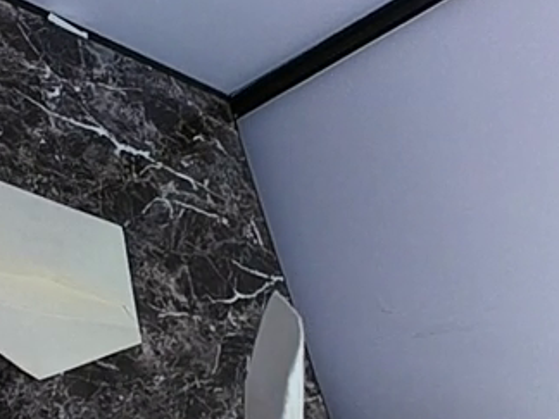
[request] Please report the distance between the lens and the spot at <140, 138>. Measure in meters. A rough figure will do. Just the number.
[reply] 0.69
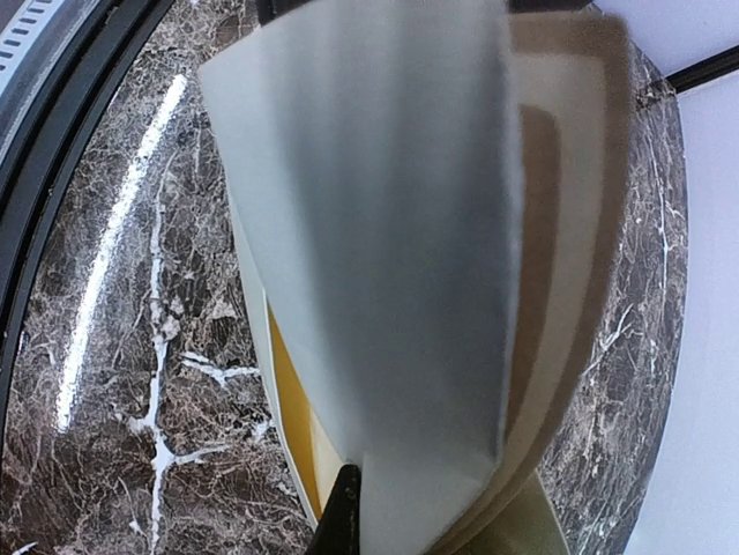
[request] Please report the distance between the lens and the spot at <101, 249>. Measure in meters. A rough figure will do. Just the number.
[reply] 0.21
